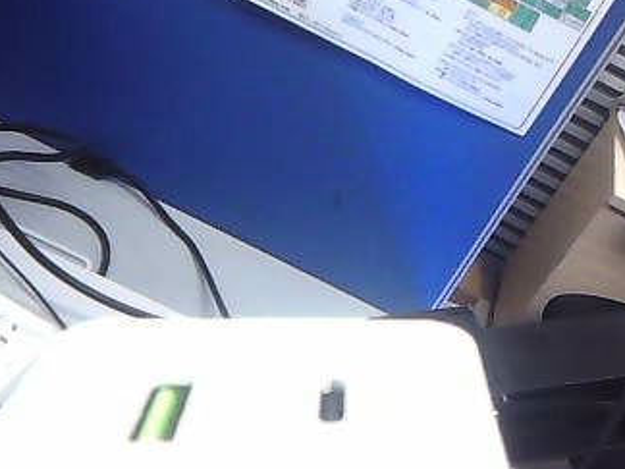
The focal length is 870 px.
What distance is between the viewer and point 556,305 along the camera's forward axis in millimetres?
1702

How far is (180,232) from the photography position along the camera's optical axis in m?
0.852

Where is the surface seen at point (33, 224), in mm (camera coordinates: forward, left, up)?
(789, 246, 9)

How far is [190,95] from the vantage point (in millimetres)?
807

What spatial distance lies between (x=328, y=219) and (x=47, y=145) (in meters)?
0.285

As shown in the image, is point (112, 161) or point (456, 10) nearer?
point (456, 10)

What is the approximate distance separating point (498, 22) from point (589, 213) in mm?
1080

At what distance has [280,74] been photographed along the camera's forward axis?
30.47 inches

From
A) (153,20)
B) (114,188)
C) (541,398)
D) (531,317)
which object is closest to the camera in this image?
(541,398)

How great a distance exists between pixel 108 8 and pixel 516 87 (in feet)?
1.192

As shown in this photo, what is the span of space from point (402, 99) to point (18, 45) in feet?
1.185

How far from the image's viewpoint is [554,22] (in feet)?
2.268

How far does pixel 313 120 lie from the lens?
0.792m

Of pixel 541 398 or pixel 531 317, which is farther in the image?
pixel 531 317

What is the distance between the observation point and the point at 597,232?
168.0 centimetres

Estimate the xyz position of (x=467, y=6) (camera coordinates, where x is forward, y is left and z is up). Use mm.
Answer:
(701, -126, 185)

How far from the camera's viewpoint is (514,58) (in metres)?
0.715

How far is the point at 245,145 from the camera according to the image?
823 millimetres

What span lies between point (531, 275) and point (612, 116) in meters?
0.383

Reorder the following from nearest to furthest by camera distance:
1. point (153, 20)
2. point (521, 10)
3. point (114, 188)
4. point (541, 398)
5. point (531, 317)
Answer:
point (541, 398)
point (521, 10)
point (153, 20)
point (114, 188)
point (531, 317)

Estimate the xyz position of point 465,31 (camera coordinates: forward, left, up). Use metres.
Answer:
(0.713, -0.126, 0.167)

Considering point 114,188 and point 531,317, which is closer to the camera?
point 114,188

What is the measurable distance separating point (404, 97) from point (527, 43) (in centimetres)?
11.5
